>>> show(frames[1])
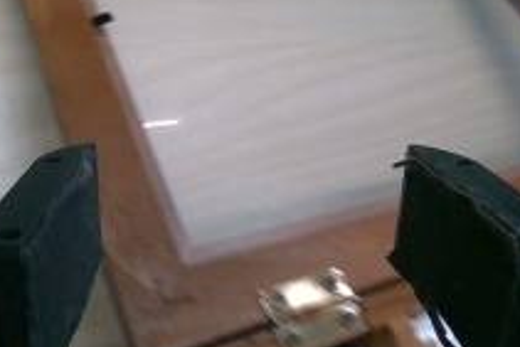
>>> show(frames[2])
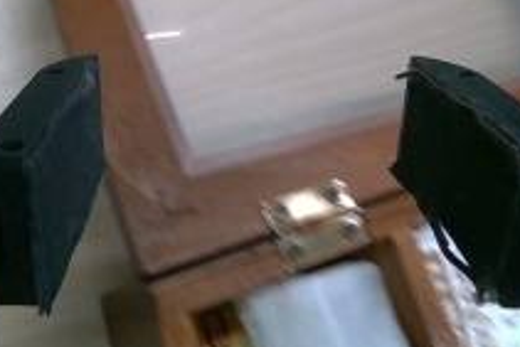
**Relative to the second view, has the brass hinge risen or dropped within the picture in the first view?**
dropped

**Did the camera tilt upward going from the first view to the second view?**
no

